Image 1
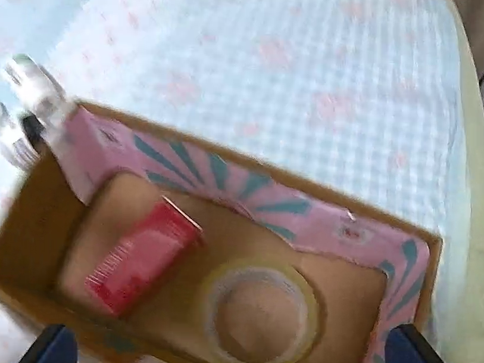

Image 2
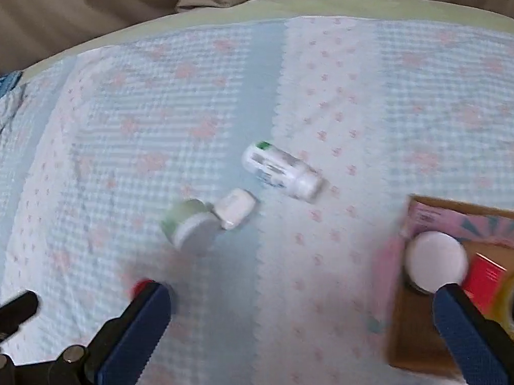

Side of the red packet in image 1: left.
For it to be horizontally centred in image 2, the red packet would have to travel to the left.
